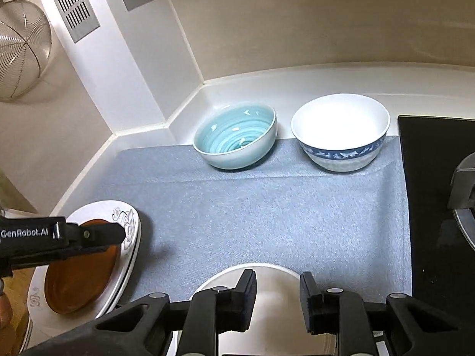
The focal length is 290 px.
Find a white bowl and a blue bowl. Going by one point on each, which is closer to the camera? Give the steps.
White bowl: at (341, 130), depth ≈ 36.0 cm
Blue bowl: at (239, 136), depth ≈ 42.2 cm
Comparison: 36.0 < 42.2
Closer: white bowl
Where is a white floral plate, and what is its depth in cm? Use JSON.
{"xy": [54, 324], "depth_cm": 26.7}
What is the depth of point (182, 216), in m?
0.363
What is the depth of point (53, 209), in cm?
37.8
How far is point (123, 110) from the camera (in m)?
0.443
